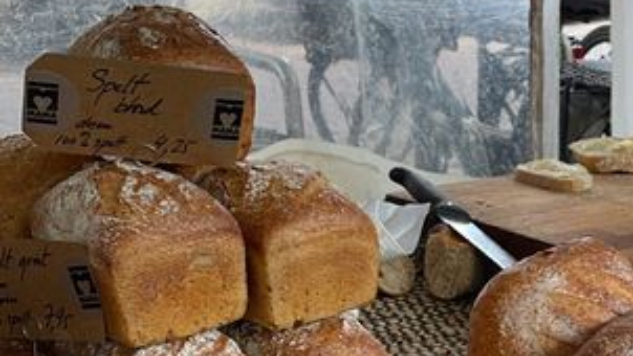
The overall length of the handwritten price tag seen at (137, 109) works out to 14.2 cm.
